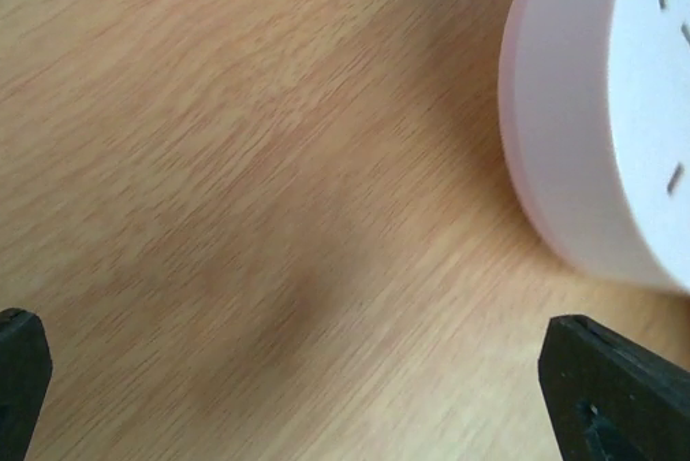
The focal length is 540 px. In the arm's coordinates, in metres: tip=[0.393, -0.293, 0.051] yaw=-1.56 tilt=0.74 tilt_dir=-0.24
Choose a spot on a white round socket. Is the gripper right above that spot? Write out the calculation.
White round socket: at (616, 126)
Spot straight below the gripper: (261, 329)
Offset right in the image ≈ 0.063 m
Offset up in the image ≈ 0.041 m
Image right, in the arm's axes = (cos(yaw), sin(yaw)) = (cos(-1.56), sin(-1.56)) = (0.011, -1.000)
Image up, in the arm's axes = (-sin(yaw), cos(yaw)) = (1.000, 0.011)
Move = offset right × image right + offset up × image up = 0.063 × (0.011, -1.000) + 0.041 × (1.000, 0.011) = (0.042, -0.063) m
Target = tip + move = (0.393, -0.293) + (0.042, -0.063) = (0.435, -0.356) m
Distance to move = √(0.042² + (-0.063)²) = 0.076 m
Lined up (within 0.02 m)? 0.076 ≥ 0.02, so no
